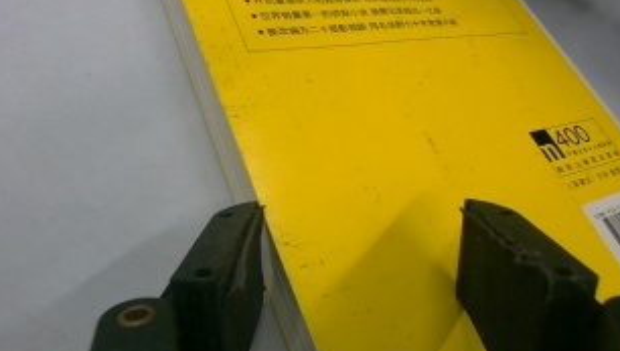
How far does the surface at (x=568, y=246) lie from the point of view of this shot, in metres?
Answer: Looks like 0.132 metres.
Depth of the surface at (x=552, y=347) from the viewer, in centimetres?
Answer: The camera is 6.8 centimetres from the surface at (x=552, y=347).
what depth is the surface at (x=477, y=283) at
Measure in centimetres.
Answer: 9.0 centimetres from the camera.
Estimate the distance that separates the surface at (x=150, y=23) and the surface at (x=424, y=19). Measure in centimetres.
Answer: 10.2 centimetres or so.
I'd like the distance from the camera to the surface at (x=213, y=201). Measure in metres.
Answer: It's roughly 0.114 metres from the lens.
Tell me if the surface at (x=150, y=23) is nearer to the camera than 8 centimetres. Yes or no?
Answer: No
